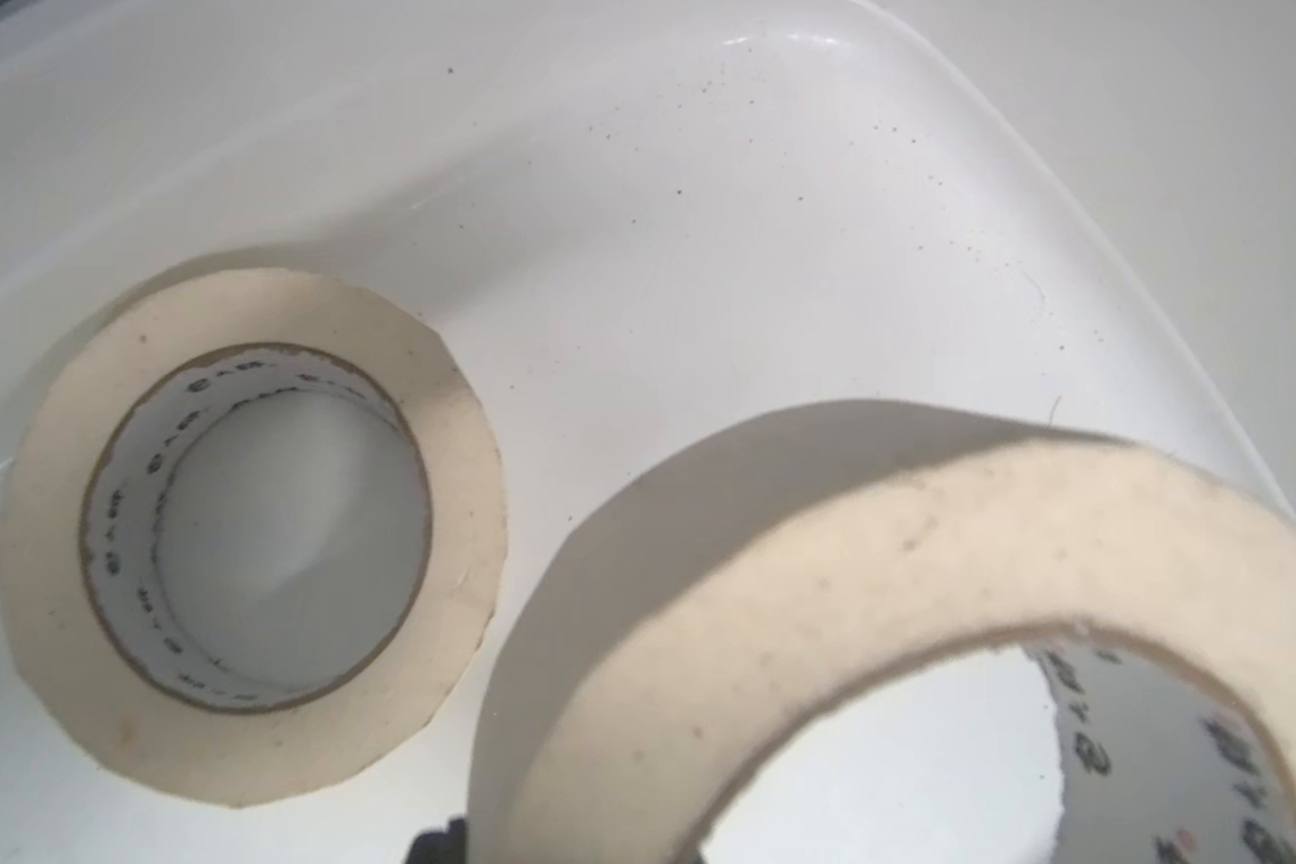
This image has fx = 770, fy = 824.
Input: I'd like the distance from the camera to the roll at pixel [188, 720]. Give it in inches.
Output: ~6.7 in
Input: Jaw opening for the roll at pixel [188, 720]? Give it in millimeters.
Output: ~115 mm
